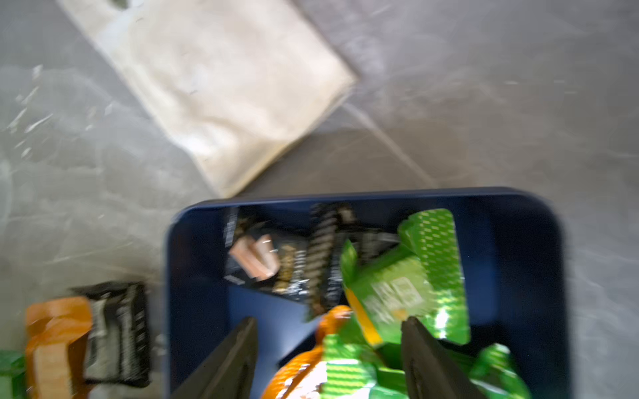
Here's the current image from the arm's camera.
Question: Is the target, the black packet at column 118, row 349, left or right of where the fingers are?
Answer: left

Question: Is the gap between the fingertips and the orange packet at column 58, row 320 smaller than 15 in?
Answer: yes

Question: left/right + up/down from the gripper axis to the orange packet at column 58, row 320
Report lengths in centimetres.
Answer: left by 21.6 cm / down by 7.4 cm

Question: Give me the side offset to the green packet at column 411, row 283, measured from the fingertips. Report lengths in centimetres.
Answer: right by 4.5 cm

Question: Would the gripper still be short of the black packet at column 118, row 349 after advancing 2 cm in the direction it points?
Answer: yes

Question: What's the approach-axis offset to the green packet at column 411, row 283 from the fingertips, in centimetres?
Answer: 2.7 cm

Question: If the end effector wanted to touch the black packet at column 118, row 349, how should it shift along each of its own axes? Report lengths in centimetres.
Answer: left by 15.7 cm / down by 8.2 cm / forward by 4.1 cm

